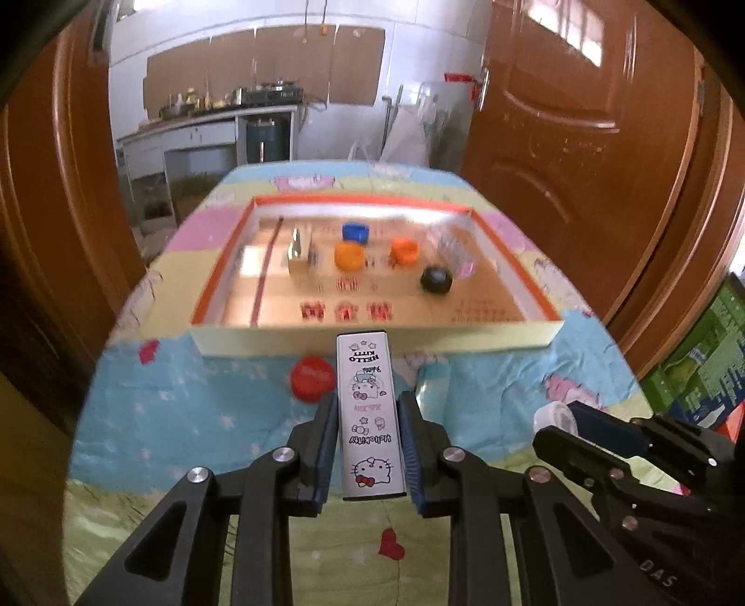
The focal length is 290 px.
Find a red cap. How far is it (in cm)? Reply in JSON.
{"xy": [311, 377], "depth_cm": 17.7}
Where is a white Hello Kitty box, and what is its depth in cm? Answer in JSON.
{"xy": [371, 449], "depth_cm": 10.5}
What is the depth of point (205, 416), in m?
0.155
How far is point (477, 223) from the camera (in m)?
0.352
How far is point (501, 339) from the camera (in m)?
0.212
